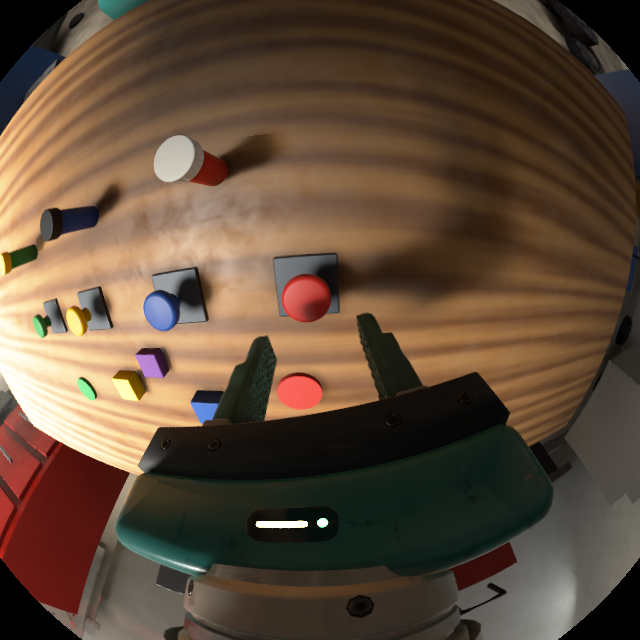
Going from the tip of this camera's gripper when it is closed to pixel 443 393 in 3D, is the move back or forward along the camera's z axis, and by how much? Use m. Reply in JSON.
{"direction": "back", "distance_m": 0.095}

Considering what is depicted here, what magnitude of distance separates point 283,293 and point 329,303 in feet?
0.122

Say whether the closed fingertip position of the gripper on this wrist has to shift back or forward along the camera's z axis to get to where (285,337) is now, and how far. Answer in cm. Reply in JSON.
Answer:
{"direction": "forward", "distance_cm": 10.1}

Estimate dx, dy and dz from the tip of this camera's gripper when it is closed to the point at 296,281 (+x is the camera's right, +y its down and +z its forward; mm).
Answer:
(-15, -41, 29)

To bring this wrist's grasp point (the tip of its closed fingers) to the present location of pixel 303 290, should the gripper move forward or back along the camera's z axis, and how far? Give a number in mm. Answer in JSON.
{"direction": "forward", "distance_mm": 32}

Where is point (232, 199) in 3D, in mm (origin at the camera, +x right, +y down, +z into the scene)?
(-81, -111, 192)

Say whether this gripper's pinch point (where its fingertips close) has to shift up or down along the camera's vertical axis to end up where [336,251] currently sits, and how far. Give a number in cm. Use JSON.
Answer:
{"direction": "up", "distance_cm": 7.6}

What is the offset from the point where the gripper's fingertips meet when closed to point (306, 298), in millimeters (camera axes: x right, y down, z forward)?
(-7, -29, 35)

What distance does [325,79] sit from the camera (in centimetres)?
14.3

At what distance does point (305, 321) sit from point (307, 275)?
0.124 ft

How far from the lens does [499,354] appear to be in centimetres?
27.6

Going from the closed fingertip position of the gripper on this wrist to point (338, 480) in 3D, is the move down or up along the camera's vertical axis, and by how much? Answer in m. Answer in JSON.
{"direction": "down", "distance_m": 0.022}

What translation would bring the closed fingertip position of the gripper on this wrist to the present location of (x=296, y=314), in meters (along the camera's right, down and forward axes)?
(-0.016, -0.016, 0.040)

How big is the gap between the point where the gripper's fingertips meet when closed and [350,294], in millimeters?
97

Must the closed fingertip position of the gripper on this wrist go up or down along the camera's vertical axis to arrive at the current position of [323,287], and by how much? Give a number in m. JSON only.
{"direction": "up", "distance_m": 0.037}

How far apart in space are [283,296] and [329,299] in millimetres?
36

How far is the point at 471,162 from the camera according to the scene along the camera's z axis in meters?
0.176

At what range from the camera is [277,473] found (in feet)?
0.157

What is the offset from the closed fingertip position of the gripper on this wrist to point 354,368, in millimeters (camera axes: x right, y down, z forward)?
(43, 44, 121)

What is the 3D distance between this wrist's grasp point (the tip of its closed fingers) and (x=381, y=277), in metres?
0.113
